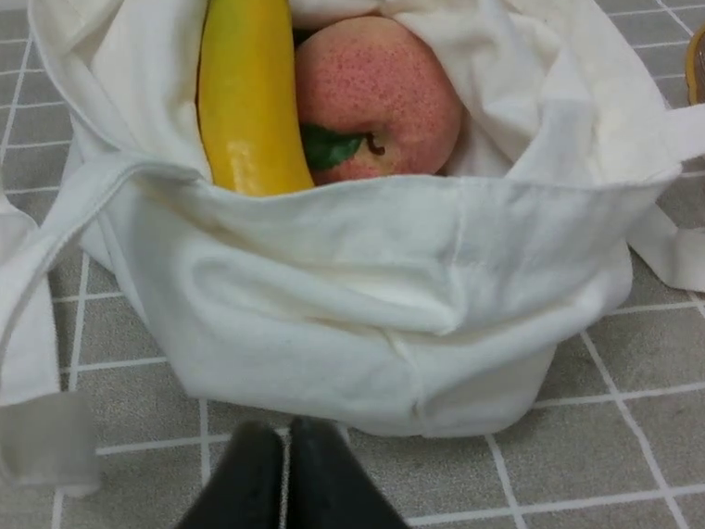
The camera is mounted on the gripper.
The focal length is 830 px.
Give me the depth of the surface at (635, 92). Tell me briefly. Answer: Maybe 0.29 meters.
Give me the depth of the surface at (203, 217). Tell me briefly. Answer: Maybe 0.23 meters.
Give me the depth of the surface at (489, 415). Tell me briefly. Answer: Maybe 0.26 meters.
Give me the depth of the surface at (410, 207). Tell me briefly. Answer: Maybe 0.23 meters.
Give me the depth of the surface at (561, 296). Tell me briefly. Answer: Maybe 0.26 meters.
